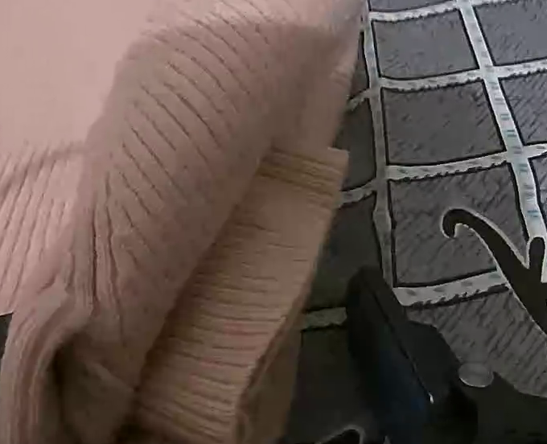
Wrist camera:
Q1. Find the distance between the spot at pixel column 235, row 439 and the camera. (in centimeters)
A1. 8.8 cm

Q2. Find the distance between the spot at pixel column 409, row 124 and the camera. (in centimeters)
A2. 15.1 cm

Q3. Find the distance between the spot at pixel column 518, row 22 and the camera. (in centimeters)
A3. 15.8 cm

Q4. Find the distance between the spot at pixel column 7, row 117 and the camera. (in centimeters)
A4. 14.0 cm

Q5. Find the distance between the spot at pixel column 128, row 314 and the camera. (in centimeters)
A5. 8.4 cm

Q6. Find the distance between the spot at pixel column 470, row 295 and the camera. (in centimeters)
A6. 11.3 cm

